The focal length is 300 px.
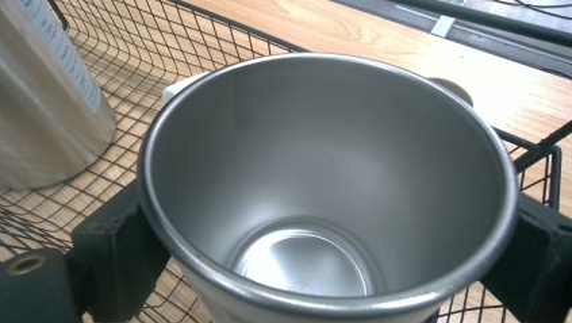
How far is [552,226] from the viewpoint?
0.205 feet

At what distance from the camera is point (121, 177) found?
196 millimetres

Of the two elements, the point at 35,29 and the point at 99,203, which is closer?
the point at 35,29

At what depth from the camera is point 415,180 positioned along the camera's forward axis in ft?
0.328

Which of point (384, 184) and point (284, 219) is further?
point (284, 219)

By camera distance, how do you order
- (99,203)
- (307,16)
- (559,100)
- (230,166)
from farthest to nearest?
(307,16)
(559,100)
(99,203)
(230,166)

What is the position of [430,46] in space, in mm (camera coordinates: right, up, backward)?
(139, 111, -282)

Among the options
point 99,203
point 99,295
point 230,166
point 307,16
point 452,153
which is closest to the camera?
point 99,295

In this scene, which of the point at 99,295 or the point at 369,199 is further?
the point at 369,199

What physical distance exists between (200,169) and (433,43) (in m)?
0.279

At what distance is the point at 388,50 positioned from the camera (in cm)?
27.8

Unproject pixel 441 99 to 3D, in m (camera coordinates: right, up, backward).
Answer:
(0.046, 0.019, -0.087)

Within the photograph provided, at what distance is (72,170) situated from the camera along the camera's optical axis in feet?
0.622

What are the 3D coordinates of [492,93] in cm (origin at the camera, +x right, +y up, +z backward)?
(17.6, 5.8, -24.9)

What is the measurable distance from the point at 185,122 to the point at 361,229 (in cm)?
8.6

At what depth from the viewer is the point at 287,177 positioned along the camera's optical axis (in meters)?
0.133

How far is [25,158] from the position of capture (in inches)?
6.64

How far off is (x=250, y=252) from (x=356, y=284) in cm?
4.7

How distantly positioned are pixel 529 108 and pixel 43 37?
0.337 metres

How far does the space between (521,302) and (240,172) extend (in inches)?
3.68

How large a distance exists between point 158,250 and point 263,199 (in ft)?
0.203

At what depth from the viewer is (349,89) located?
4.12 inches

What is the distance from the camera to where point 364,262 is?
0.126 metres
